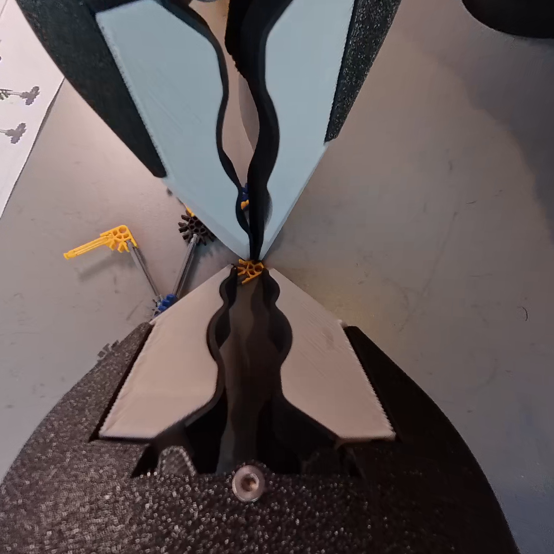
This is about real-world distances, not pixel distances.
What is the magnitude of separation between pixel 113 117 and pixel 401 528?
111 mm

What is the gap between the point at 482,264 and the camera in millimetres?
167

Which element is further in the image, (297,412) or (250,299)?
(250,299)

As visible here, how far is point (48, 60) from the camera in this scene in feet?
0.653

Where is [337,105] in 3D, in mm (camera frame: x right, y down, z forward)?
(18, -54, 99)

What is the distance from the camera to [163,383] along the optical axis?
2.80 inches

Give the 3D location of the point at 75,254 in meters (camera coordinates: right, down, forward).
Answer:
(-0.107, -0.011, 0.145)

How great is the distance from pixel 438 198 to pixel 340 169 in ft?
0.193

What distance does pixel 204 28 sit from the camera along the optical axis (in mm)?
76

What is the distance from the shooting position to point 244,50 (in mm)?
89

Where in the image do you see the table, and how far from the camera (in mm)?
(431,261), 166 mm

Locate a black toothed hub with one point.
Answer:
(194, 228)

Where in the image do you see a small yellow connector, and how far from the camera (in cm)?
(251, 272), 15.4 cm

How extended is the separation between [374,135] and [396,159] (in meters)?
0.022

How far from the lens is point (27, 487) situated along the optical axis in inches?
1.87

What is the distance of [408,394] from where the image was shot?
74mm

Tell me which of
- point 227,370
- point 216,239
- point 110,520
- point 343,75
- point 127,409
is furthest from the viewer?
point 216,239

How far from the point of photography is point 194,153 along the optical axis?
93mm

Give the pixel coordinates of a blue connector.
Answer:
(167, 301)

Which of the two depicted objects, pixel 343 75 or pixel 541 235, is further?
pixel 541 235

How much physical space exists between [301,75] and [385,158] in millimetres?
116
